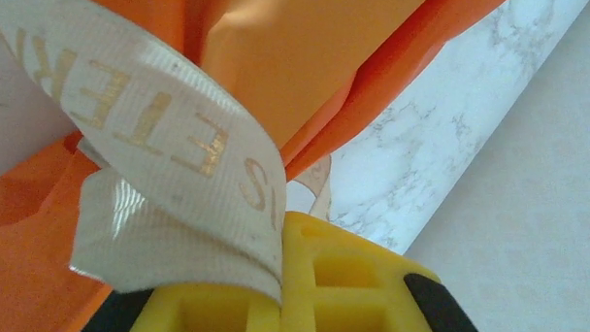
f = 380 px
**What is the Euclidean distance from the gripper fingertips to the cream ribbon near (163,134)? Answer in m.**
0.05 m

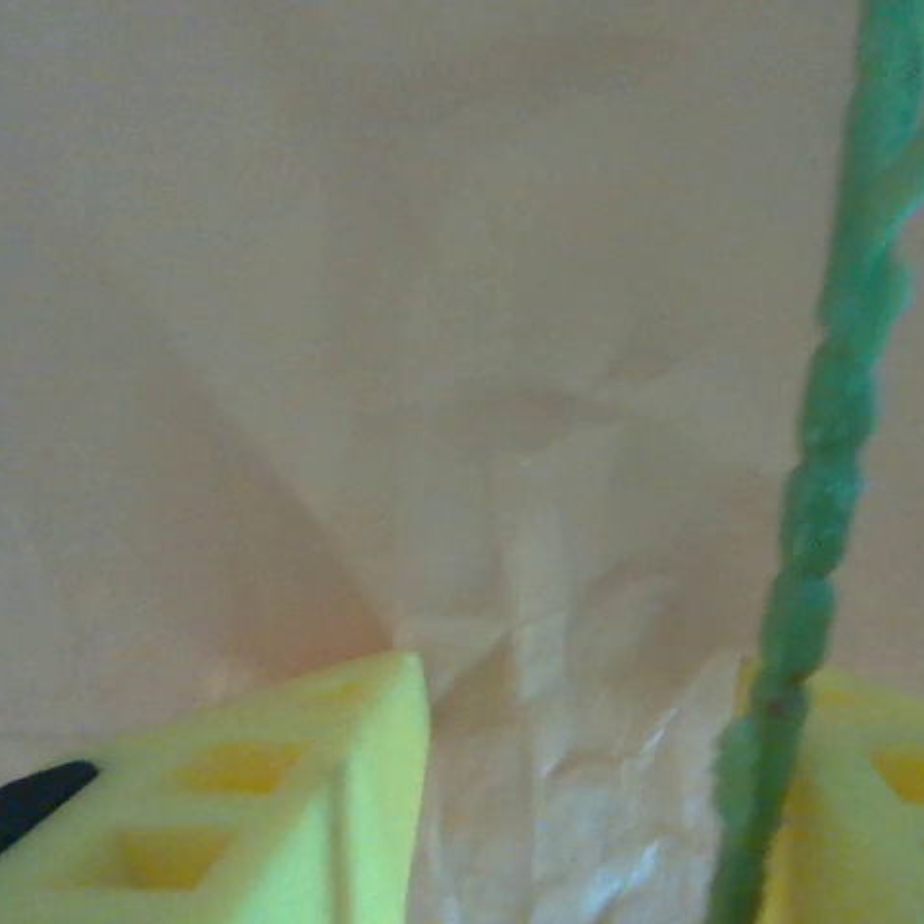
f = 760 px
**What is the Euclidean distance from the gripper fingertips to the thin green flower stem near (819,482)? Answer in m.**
0.04 m

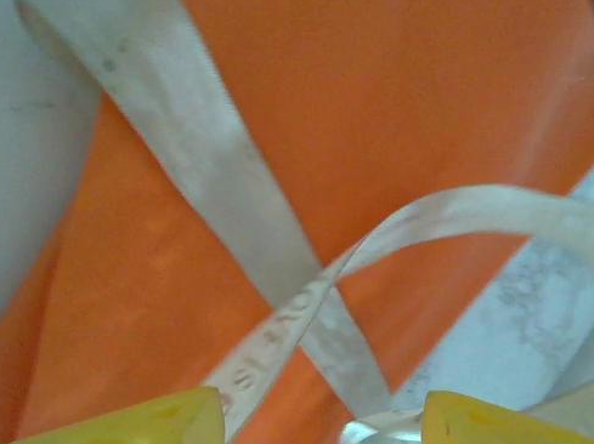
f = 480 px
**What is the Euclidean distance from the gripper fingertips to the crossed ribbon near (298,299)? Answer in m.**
0.09 m

